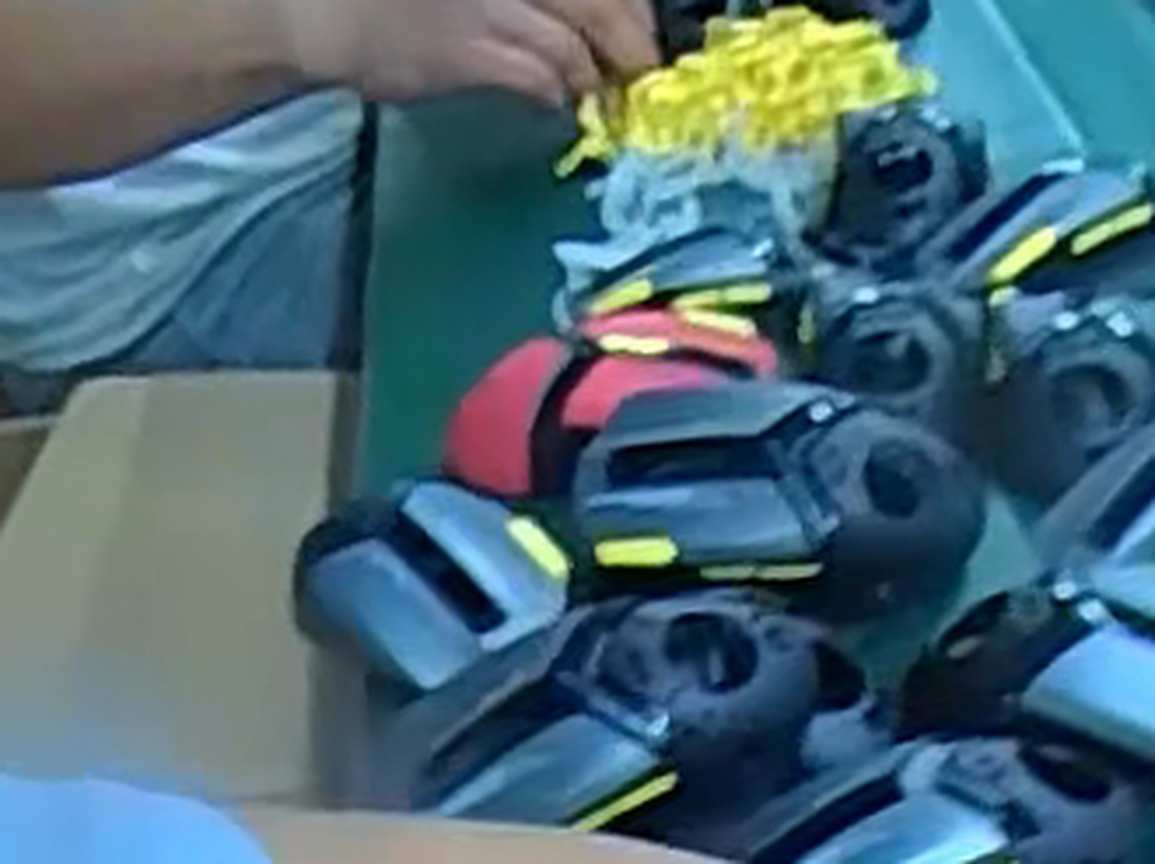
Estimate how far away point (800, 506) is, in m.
0.632
